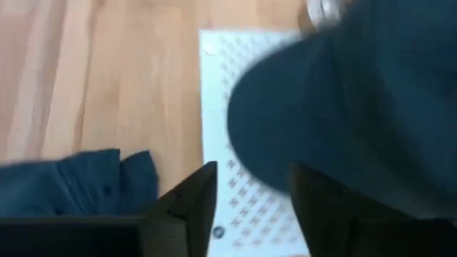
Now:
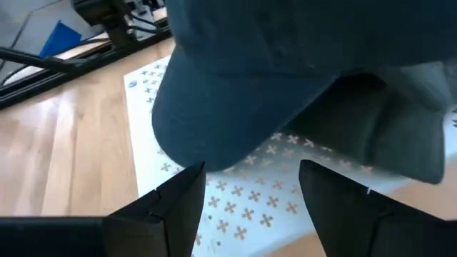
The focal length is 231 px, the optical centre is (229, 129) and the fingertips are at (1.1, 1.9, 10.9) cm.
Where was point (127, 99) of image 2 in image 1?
[202, 67]
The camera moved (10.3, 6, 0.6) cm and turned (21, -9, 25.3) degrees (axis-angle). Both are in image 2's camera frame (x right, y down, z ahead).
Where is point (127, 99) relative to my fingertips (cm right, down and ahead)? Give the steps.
In image 1: (202, 67)
Lens distortion: small
Corrected for the turn = (202, 67) rotated by (-21, 9, -25.3) degrees = (233, 160)
Shift in x = 233 - 127 = 106 px
Pixels from centre = 233 - 229 = 4 px
Depth = (focal length × move right - pixels from centre × move ahead) / shift = (231 × 10.3 - 4 × 0.6) / 106 = (2379.3 - 2.4) / 106 = 2376.9 / 106 = 22.4 cm
Right of the camera = (x - centre x) × depth / focal length = (127 - 229) × 22.4 / 231 = -9.9 cm
Down from the camera = (y - centre y) × depth / focal length = (99 - 129) × 22.4 / 231 = -2.9 cm
Offset = (right, down, depth) - fingertips = (-9.9, -2.9, 22.4) - (1.1, 1.9, 10.9) = (-11.0, -4.8, 11.5) cm
Between the fingers? no
